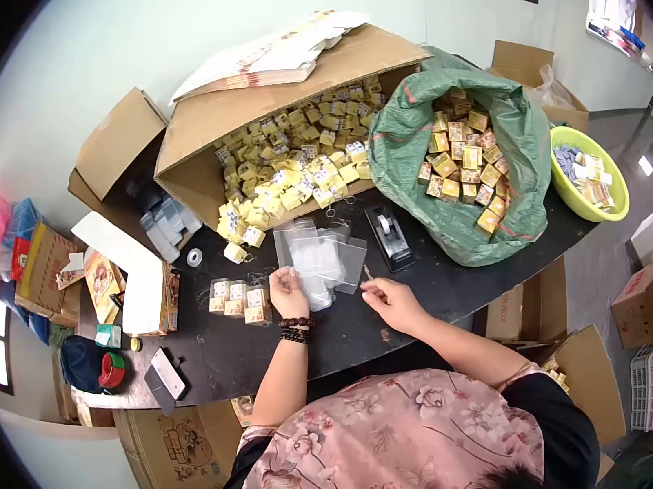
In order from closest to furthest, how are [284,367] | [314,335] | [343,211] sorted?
[284,367], [314,335], [343,211]

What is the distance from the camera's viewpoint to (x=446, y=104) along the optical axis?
567mm

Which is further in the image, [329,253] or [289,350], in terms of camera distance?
[329,253]

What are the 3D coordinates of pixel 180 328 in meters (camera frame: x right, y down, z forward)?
(-0.443, 0.248, 0.630)

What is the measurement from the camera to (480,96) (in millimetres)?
428

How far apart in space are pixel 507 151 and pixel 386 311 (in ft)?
1.444

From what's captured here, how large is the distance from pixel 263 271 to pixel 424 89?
1.854 ft

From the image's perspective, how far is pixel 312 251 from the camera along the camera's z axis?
562 mm

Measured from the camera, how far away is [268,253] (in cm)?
66.4

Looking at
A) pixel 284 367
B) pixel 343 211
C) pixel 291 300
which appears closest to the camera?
pixel 284 367

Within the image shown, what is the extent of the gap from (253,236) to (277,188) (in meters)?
0.145

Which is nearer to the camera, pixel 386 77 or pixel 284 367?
pixel 284 367

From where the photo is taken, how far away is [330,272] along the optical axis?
0.540 metres

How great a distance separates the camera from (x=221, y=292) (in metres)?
0.600

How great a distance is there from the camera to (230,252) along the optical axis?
2.118ft

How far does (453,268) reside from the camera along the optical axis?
52.2 centimetres

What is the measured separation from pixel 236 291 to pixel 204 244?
24.4cm

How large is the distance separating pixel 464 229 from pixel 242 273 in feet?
1.925

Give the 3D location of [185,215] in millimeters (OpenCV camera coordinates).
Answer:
(-478, -100, 749)

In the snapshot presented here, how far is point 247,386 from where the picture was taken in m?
0.525

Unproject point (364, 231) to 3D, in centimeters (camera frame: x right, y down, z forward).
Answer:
(9.2, -3.3, 60.1)

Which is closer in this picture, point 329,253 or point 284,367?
point 284,367

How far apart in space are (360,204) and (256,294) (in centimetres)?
34.9
